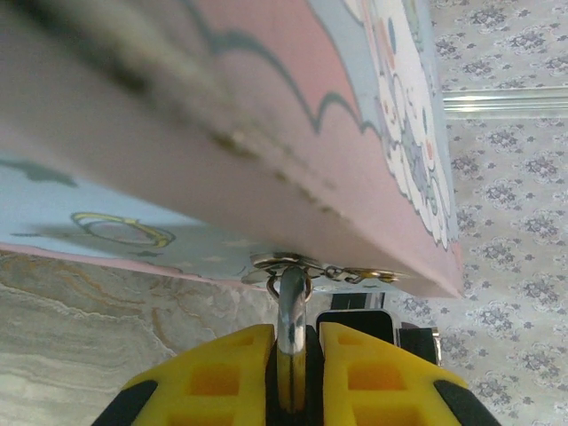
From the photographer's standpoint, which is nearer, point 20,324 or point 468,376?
point 20,324

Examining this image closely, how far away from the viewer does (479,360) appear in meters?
0.539

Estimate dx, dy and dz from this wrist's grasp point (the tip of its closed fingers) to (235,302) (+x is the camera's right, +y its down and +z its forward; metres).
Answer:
(-0.032, 0.024, 0.137)

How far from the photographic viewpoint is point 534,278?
55.8 cm

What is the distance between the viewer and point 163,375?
0.065m

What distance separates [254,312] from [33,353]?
0.166m

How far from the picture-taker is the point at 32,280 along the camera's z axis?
0.103m

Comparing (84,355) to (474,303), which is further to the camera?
(474,303)

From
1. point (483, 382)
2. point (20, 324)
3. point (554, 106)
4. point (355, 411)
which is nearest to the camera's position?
point (355, 411)

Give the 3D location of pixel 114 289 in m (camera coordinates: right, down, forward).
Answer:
(-0.064, 0.029, 0.133)

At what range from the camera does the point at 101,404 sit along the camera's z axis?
132 millimetres

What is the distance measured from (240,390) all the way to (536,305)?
2.112 feet

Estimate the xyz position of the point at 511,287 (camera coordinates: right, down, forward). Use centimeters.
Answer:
(37.6, 12.1, 56.4)

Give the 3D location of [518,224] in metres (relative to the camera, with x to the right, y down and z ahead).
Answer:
(0.410, 0.020, 0.596)

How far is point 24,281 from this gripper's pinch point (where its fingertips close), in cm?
7.9

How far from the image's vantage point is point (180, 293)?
17.2 cm

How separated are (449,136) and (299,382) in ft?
2.435

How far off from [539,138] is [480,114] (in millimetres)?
111

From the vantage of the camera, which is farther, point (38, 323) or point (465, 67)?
point (465, 67)

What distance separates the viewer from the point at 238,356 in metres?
0.073

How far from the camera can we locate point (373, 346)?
0.248 feet

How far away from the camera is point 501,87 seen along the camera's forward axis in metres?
0.634

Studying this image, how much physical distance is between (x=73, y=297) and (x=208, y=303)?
0.089 meters

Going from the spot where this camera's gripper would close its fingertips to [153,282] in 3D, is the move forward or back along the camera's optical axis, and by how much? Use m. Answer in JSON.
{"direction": "forward", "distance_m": 0.060}

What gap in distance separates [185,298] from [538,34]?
63.9 cm

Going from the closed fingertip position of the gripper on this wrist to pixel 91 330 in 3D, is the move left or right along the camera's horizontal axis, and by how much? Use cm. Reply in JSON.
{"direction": "left", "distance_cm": 7.1}

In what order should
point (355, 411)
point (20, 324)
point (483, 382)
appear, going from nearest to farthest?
point (355, 411)
point (20, 324)
point (483, 382)
